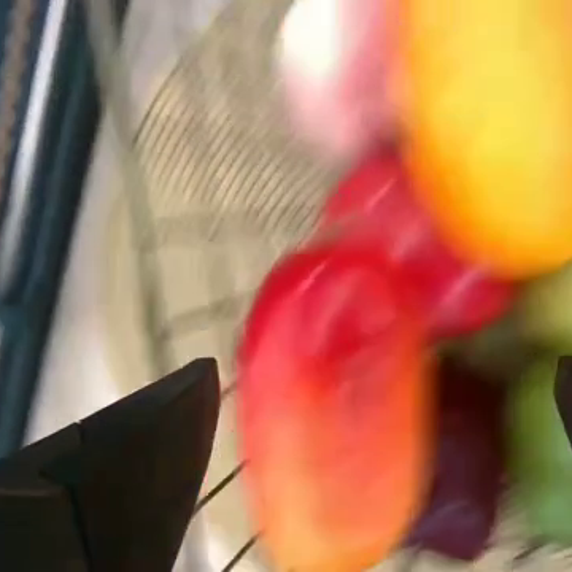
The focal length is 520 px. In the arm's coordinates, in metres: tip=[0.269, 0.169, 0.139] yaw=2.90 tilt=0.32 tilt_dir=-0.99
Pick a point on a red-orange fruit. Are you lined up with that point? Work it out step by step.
Red-orange fruit: at (321, 396)
Where the gripper would land: (404, 347)
Gap right in the image ≈ -0.022 m
Gap up in the image ≈ -0.014 m
Image right, in the arm's axes = (cos(yaw), sin(yaw)) = (cos(2.90), sin(2.90)) = (-0.971, 0.239)
Image up, in the arm's axes = (-sin(yaw), cos(yaw)) = (-0.239, -0.971)
Move = gap right × image right + gap up × image up = -0.022 × (-0.971, 0.239) + (-0.014) × (-0.239, -0.971) = (0.025, 0.008) m
Goal = tip + move = (0.269, 0.169) + (0.025, 0.008) = (0.294, 0.177) m
Distance to move = √(0.025² + 0.008²) = 0.026 m
Lined up (within 0.02 m)? 0.026 ≥ 0.02, so no
